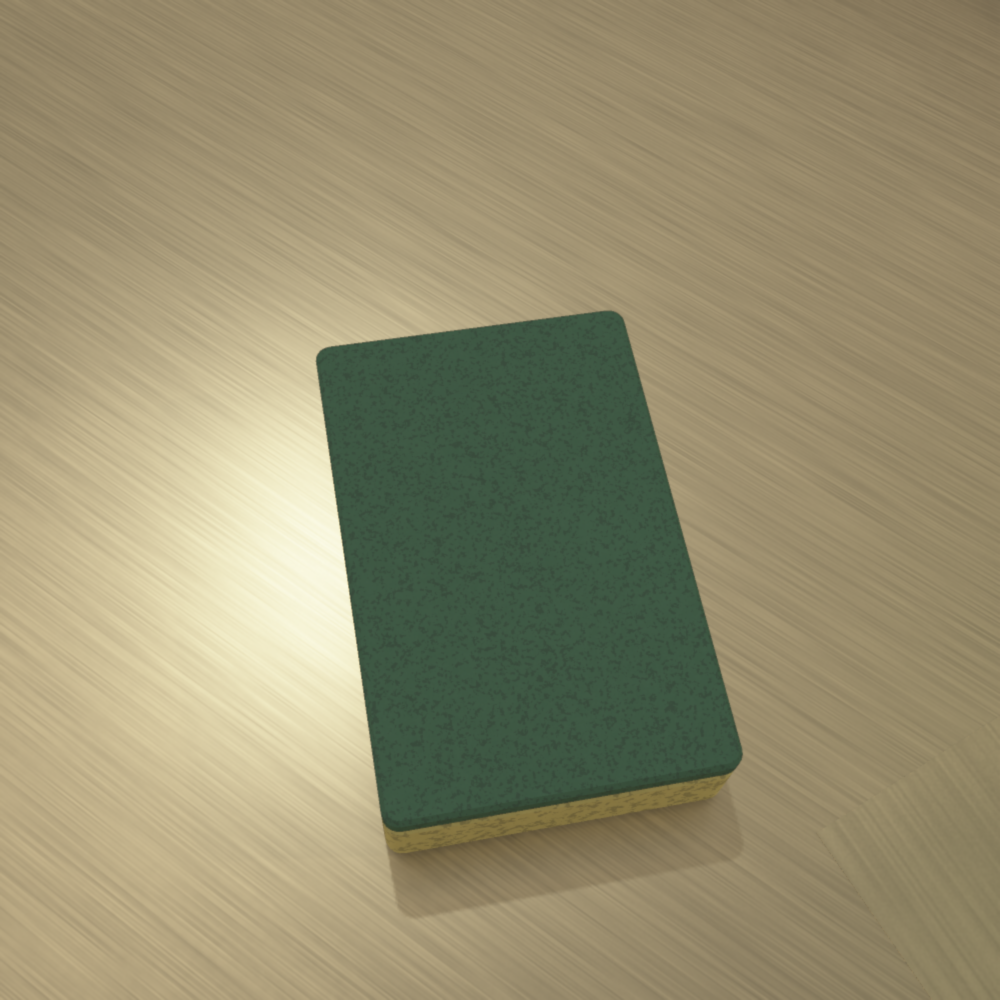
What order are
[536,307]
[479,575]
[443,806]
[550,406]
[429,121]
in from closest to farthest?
1. [443,806]
2. [479,575]
3. [550,406]
4. [536,307]
5. [429,121]

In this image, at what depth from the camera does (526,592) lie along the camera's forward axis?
274 mm

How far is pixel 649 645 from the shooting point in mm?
270

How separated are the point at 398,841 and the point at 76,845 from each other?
70 millimetres

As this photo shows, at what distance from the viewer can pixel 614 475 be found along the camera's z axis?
288mm

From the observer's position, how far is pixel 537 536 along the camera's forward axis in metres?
0.280

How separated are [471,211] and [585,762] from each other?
16.5cm

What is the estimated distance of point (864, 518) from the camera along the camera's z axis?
31.6 centimetres

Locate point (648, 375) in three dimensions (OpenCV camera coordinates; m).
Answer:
(0.038, -0.032, 0.332)

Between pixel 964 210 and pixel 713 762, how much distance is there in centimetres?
19.0

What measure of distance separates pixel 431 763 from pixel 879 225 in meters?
0.202

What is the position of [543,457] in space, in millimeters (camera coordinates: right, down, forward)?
(10, -10, 290)

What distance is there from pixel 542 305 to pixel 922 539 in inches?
4.46

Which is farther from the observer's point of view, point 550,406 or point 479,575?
point 550,406

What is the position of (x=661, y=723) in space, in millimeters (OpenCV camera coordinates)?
(33, 45, 262)

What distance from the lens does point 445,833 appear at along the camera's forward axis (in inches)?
10.37

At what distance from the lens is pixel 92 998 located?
0.259m

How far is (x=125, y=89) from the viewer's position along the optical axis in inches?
14.56

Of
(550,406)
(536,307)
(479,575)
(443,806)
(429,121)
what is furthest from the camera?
(429,121)

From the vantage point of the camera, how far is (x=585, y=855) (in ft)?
0.905

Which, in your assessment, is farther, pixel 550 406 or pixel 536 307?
pixel 536 307

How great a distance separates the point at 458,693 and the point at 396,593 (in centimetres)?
2.6
